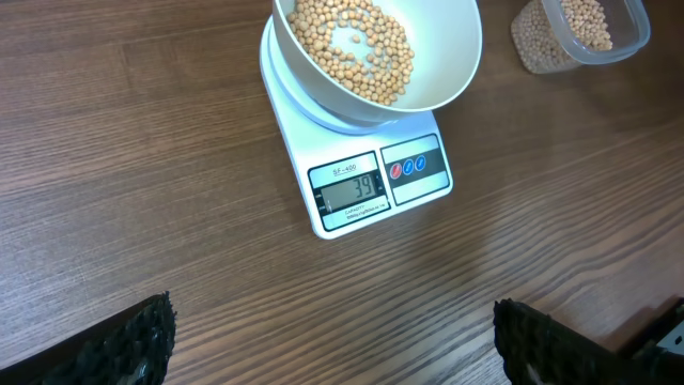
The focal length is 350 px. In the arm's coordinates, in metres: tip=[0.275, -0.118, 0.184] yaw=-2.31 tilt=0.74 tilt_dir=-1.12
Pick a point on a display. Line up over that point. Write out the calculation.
Display: pixel (355, 190)
Where the gripper would land: (261, 284)
Offset right in the image ~ 0.073 m
Offset up in the image ~ 0.080 m
Image right, in the arm's axes = (cos(yaw), sin(yaw)) = (cos(-2.31), sin(-2.31)) = (-0.674, -0.739)
Image up, in the arm's axes = (-sin(yaw), cos(yaw)) = (0.739, -0.674)
Move = offset right * image right + offset up * image up = 0.073 * (-0.674, -0.739) + 0.080 * (0.739, -0.674) = (0.010, -0.108) m
Goal = tip + move = (0.275, -0.118) + (0.010, -0.108) = (0.285, -0.226) m
Length of the move = sqrt(0.010**2 + (-0.108)**2) = 0.108 m
Lined up to begin with (within 0.02 m)? 0.108 >= 0.02, so no
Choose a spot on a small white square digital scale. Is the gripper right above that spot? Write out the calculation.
Small white square digital scale: pixel (371, 174)
Where the gripper would land: (261, 284)
Offset right in the image ~ 0.088 m
Offset up in the image ~ 0.096 m
Image right, in the arm's axes = (cos(yaw), sin(yaw)) = (cos(-2.31), sin(-2.31)) = (-0.674, -0.739)
Image up, in the arm's axes = (-sin(yaw), cos(yaw)) = (0.739, -0.674)
Move = offset right * image right + offset up * image up = 0.088 * (-0.674, -0.739) + 0.096 * (0.739, -0.674) = (0.012, -0.130) m
Goal = tip + move = (0.275, -0.118) + (0.012, -0.130) = (0.287, -0.248) m
Length of the move = sqrt(0.012**2 + (-0.130)**2) = 0.131 m
Lined up (within 0.02 m)? 0.131 >= 0.02, so no
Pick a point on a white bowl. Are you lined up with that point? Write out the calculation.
White bowl: pixel (440, 21)
Where the gripper would land: (261, 284)
Offset right in the image ~ 0.132 m
Offset up in the image ~ 0.226 m
Image right, in the arm's axes = (cos(yaw), sin(yaw)) = (cos(-2.31), sin(-2.31)) = (-0.674, -0.739)
Image up, in the arm's axes = (-sin(yaw), cos(yaw)) = (0.739, -0.674)
Move = offset right * image right + offset up * image up = 0.132 * (-0.674, -0.739) + 0.226 * (0.739, -0.674) = (0.078, -0.250) m
Goal = tip + move = (0.275, -0.118) + (0.078, -0.250) = (0.353, -0.368) m
Length of the move = sqrt(0.078**2 + (-0.250)**2) = 0.262 m
Lined up (within 0.02 m)? 0.262 >= 0.02, so no
